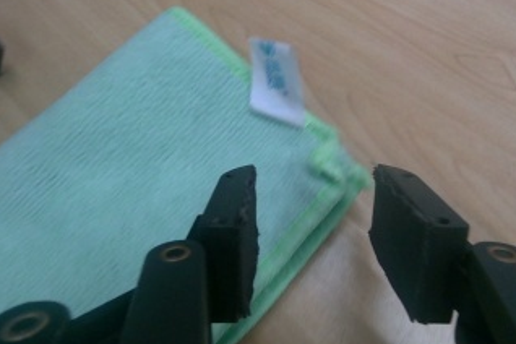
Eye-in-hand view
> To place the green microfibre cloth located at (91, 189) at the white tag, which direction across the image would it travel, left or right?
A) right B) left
A
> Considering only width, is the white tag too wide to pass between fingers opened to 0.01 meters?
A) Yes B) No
A
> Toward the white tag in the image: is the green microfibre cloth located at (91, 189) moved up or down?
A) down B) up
B
